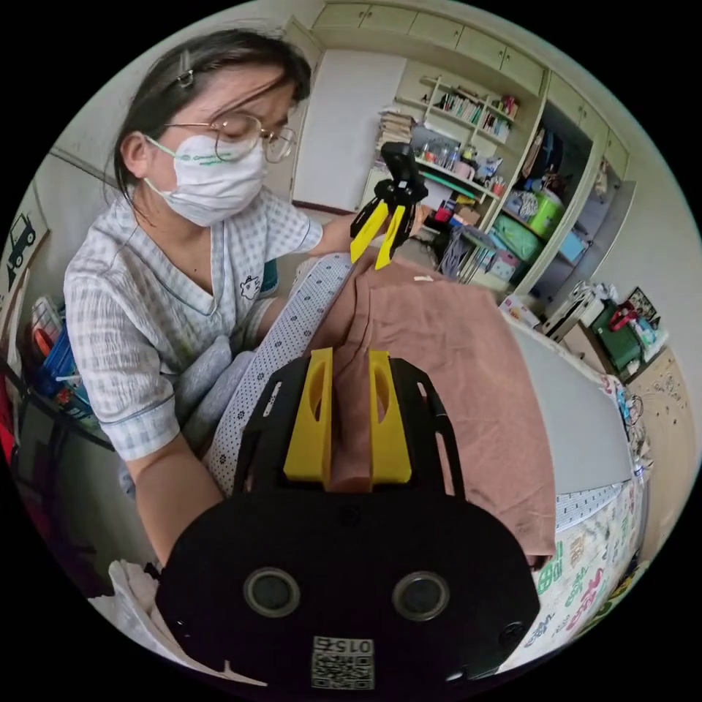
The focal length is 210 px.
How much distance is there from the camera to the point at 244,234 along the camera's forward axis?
32.1 centimetres

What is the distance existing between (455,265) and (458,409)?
6.427 feet

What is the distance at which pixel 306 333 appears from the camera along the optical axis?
271 millimetres

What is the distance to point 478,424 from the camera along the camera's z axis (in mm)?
244

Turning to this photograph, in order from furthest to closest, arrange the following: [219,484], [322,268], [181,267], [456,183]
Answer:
[456,183] → [322,268] → [181,267] → [219,484]

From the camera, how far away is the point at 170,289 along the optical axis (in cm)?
23.1

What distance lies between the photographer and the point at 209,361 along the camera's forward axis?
0.887ft

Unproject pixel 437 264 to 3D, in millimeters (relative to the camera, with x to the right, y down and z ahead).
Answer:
(879, -929, 1895)

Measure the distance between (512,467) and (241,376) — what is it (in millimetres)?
399

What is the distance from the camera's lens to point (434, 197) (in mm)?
1689

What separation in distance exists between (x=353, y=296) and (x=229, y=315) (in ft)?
0.792

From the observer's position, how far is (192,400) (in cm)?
24.1

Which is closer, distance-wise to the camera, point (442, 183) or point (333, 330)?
point (333, 330)

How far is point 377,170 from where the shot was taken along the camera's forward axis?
1441 millimetres

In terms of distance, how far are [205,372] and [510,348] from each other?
572mm

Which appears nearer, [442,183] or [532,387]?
[532,387]

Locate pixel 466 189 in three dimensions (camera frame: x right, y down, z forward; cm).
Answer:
(113.9, -165.0, 147.0)

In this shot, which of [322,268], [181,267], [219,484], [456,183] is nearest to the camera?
[219,484]

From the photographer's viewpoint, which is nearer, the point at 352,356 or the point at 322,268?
the point at 352,356

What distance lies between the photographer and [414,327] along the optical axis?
1.049 feet

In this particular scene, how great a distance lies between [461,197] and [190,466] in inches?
105.95

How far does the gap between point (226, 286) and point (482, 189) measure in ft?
7.470

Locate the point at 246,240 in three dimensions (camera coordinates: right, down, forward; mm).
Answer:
(-201, -221, 333)
